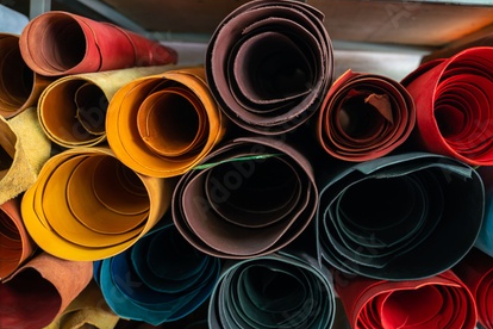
Q: Let's figure out how wide the leather roll near (399, 216) is.
1) 79mm
2) 163mm
A: 2) 163mm
Q: Is the tan leather roll near (92, 205) more than 200mm in width?
1) No
2) Yes
A: 1) No
Q: depth from camera for the tan leather roll near (92, 205)
1) 760mm
2) 403mm
3) 1432mm
A: 2) 403mm
Q: how far between the tan leather roll near (92, 205) and the leather roll near (399, 216)
1) 317mm
2) 445mm
3) 226mm
A: 1) 317mm
Q: I want to know how far the leather roll near (399, 216) is from the camera.
1) 406mm
2) 239mm
A: 1) 406mm
